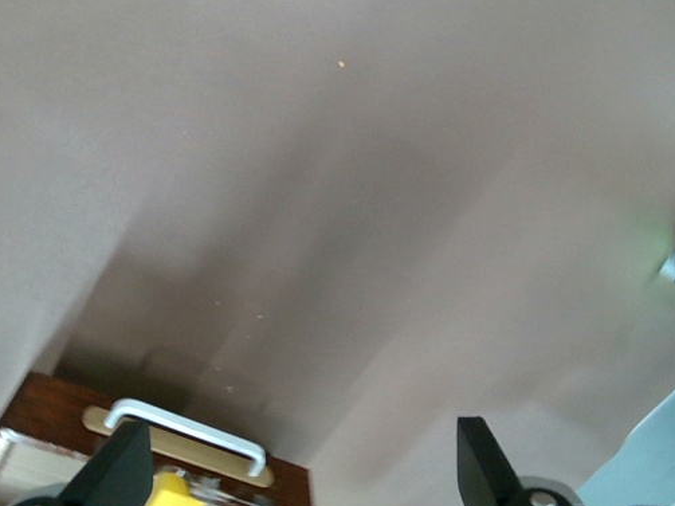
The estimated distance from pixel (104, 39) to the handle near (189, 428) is 0.388 meters.
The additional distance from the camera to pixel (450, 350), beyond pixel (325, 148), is 0.159 meters.
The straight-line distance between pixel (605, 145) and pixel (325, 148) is 0.324 meters.
